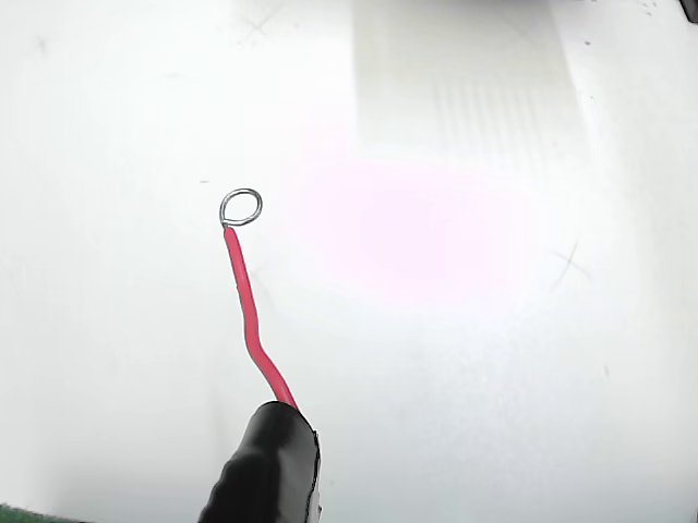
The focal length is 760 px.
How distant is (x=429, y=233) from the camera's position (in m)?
0.27

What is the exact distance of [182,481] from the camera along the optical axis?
223 millimetres

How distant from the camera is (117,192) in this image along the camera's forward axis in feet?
0.90

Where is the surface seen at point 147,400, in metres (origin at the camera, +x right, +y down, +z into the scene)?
(-0.073, 0.045, 0.235)

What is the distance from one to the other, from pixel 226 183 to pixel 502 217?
0.10 meters

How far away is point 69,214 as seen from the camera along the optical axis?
0.877 ft

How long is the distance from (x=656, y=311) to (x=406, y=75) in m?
0.14

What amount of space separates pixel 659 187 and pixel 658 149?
0.065 feet

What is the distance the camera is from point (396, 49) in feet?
1.01

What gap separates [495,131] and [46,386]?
195mm

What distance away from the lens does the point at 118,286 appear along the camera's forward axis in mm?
254

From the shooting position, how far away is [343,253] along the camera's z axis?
0.26 metres

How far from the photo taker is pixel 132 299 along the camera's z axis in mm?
252

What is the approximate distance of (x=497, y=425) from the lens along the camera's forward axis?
9.27 inches

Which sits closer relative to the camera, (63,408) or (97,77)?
(63,408)

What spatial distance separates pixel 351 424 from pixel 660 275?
0.13 meters

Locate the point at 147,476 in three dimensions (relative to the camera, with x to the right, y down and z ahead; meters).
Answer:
(-0.071, 0.068, 0.223)

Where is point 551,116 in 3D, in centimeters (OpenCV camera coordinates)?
(7.5, -6.1, 29.6)

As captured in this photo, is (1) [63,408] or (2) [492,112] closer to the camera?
(1) [63,408]

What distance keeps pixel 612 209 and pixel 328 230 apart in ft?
0.36
